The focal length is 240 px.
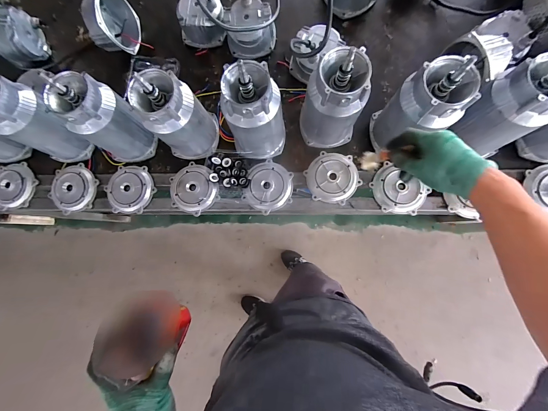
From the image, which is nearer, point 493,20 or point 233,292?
point 493,20

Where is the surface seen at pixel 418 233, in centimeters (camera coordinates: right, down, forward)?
(82.5, 16.2, 138.8)

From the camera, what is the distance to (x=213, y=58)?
0.671 meters

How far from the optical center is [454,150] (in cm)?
34.2

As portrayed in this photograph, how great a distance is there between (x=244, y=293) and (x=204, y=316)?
0.359 meters

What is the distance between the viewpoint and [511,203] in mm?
300

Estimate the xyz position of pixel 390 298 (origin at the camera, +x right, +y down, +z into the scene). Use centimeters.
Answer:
(63.9, 51.1, 133.9)

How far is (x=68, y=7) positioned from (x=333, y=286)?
110.0cm

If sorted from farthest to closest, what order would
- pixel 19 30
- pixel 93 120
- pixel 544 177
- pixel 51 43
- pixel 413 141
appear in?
pixel 51 43 → pixel 19 30 → pixel 544 177 → pixel 93 120 → pixel 413 141

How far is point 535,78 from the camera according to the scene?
42.6 centimetres

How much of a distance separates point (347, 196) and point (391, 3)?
1.874ft

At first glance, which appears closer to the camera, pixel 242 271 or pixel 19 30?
pixel 19 30

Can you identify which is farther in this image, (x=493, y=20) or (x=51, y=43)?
(x=51, y=43)

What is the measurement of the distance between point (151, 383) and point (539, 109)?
0.727 metres

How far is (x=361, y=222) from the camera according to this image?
1.392 meters

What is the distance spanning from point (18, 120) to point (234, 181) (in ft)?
1.526

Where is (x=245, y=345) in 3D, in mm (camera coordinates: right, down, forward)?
(-49, 239, 414)

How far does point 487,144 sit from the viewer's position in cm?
53.0

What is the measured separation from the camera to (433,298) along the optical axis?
137.6 centimetres

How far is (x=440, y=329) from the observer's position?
4.408ft

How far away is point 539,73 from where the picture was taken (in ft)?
1.384

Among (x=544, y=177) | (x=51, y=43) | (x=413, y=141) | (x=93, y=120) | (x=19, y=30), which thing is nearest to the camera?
(x=413, y=141)

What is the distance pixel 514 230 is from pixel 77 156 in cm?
93.8
